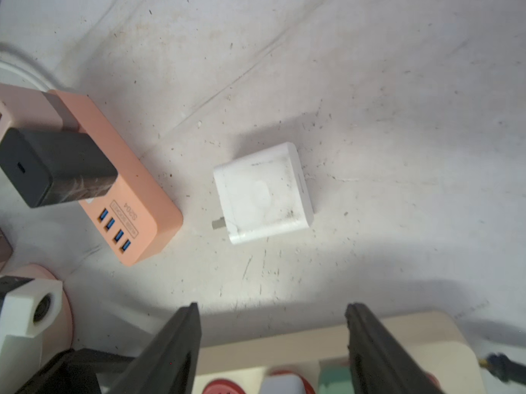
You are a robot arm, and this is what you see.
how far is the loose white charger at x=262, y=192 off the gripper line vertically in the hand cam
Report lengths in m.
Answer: up by 0.002
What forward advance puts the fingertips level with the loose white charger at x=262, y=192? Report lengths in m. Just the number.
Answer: 0.083
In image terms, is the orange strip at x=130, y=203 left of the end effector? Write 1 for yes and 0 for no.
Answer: 1
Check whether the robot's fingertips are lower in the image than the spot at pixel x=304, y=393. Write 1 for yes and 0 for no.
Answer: 0
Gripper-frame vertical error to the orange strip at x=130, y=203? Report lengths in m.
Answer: down by 0.022
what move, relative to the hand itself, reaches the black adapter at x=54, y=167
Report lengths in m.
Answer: left by 0.138, up by 0.018, forward by 0.083
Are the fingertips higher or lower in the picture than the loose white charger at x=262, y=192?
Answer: lower
